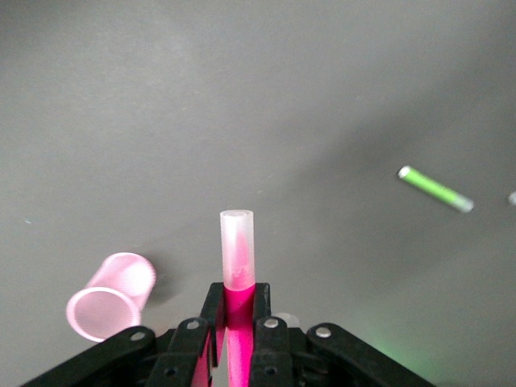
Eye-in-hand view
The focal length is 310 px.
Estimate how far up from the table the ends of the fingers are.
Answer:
30.4 centimeters
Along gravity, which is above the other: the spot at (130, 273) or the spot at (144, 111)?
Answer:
The spot at (130, 273)
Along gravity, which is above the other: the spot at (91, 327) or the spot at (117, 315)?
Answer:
The spot at (91, 327)
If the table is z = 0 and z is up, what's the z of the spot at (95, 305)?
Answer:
5.8 centimeters
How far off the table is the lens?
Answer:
43.8 centimeters
